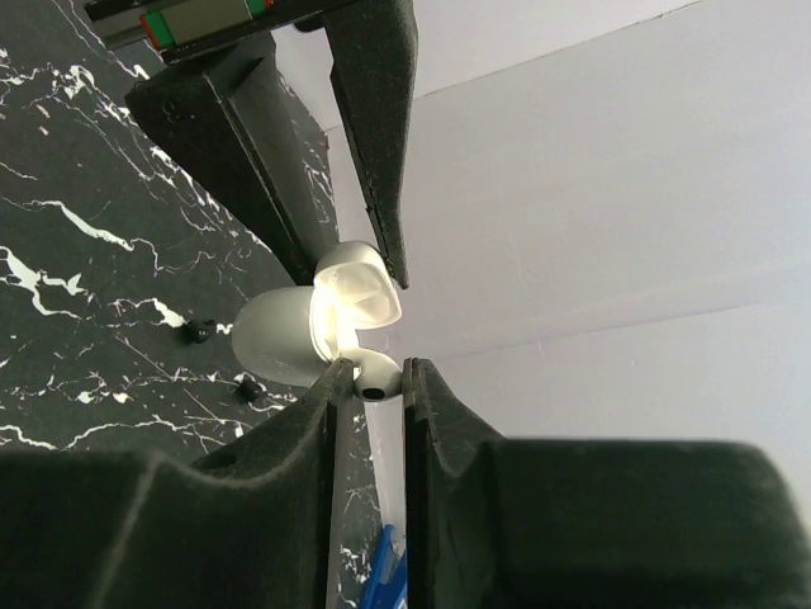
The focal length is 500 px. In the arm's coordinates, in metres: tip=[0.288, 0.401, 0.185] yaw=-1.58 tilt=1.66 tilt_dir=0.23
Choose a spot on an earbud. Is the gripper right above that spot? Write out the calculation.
Earbud: at (378, 383)
Spot straight below the gripper: (379, 365)
Gap right in the image ~ 0.002 m
Gap up in the image ~ -0.005 m
Image right, in the arm's axes = (cos(yaw), sin(yaw)) = (cos(-1.58), sin(-1.58)) = (-0.009, -1.000)
Image up, in the arm's axes = (-sin(yaw), cos(yaw)) = (1.000, -0.009)
Move = gap right * image right + gap up * image up = 0.002 * (-0.009, -1.000) + (-0.005) * (1.000, -0.009) = (-0.005, -0.002) m
Goal = tip + move = (0.288, 0.401) + (-0.005, -0.002) = (0.283, 0.399) m
Distance to move = sqrt((-0.005)**2 + (-0.002)**2) = 0.005 m
Lined up (within 0.02 m)? 0.005 < 0.02, so yes
